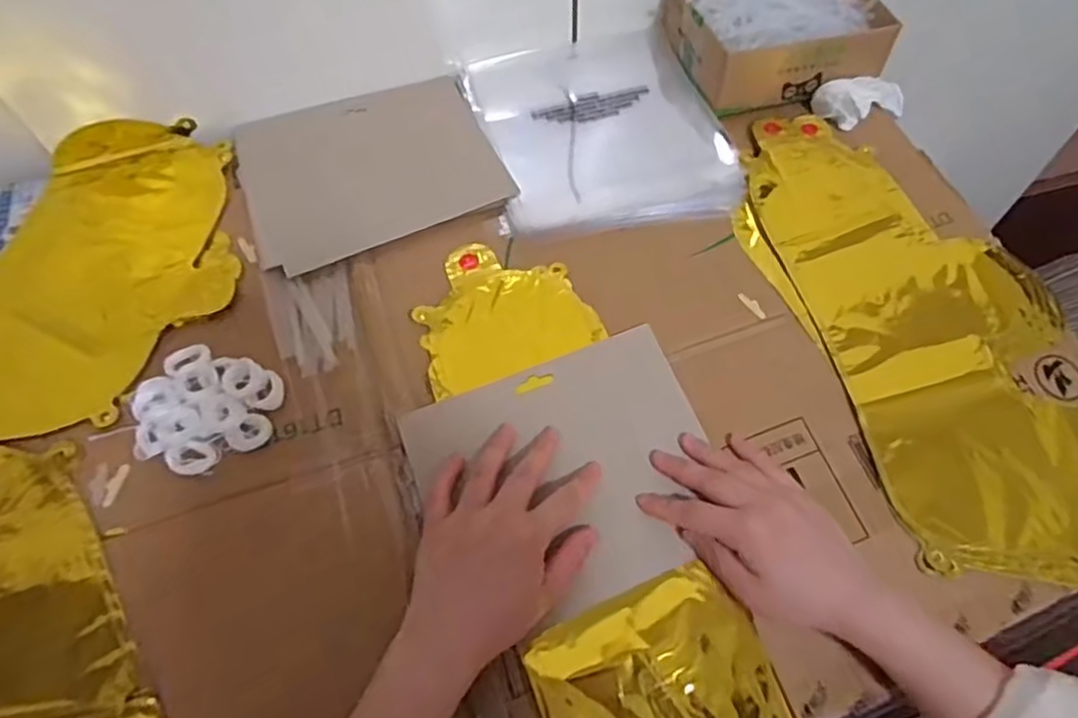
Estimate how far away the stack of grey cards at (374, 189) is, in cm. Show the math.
Edges: (248, 213), (495, 149)
True size ~ 21.5 cm
Size in pixels = sqrt((495 - 248)**2 + (213 - 149)**2) = 255 px
Focal length ~ 690 px
Depth = focal length * true size / size in pixels = 690 * 21.5 / 255 = 58.2 cm
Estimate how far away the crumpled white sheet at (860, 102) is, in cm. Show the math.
Edges: (813, 113), (900, 88)
True size ~ 8.7 cm
Size in pixels = sqrt((900 - 813)**2 + (113 - 88)**2) = 91 px
Depth = focal length * true size / size in pixels = 690 * 8.7 / 91 = 66.0 cm
